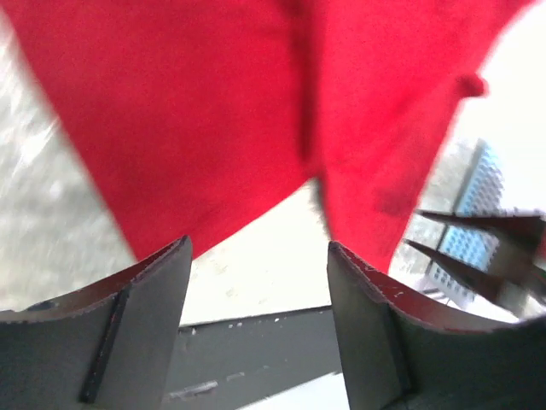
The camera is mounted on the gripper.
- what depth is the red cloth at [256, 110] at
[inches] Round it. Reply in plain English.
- The red cloth at [256, 110] sits 10 in from the camera.
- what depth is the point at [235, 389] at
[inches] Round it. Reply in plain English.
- The point at [235, 389] sits 14 in from the camera.
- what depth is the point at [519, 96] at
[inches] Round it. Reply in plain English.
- The point at [519, 96] sits 23 in from the camera.
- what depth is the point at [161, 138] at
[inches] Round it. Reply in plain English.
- The point at [161, 138] sits 8 in from the camera.
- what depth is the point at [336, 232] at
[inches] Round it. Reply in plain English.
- The point at [336, 232] sits 14 in from the camera.
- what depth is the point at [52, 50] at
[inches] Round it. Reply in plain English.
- The point at [52, 50] sits 6 in from the camera.
